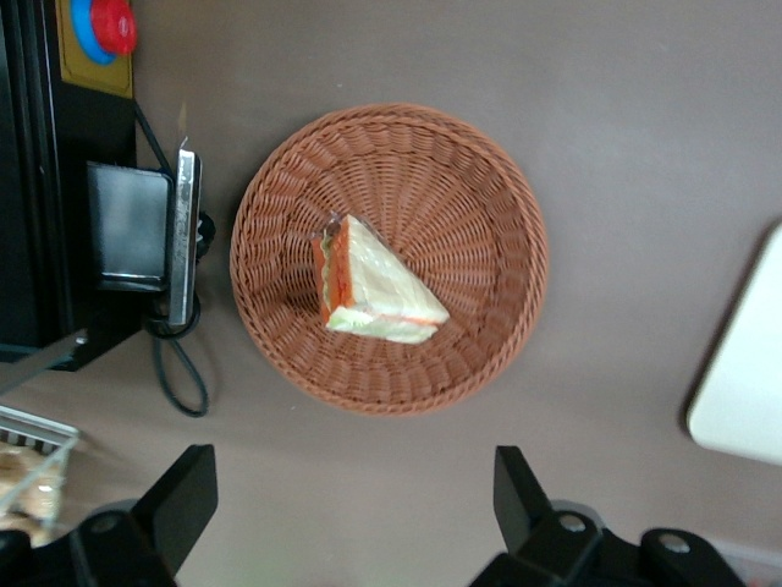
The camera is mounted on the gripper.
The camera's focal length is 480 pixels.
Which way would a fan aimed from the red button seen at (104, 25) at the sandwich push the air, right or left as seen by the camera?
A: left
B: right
B
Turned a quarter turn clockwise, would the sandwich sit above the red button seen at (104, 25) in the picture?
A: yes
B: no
B
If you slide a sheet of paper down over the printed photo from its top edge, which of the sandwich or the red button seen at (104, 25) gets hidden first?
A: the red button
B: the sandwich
A
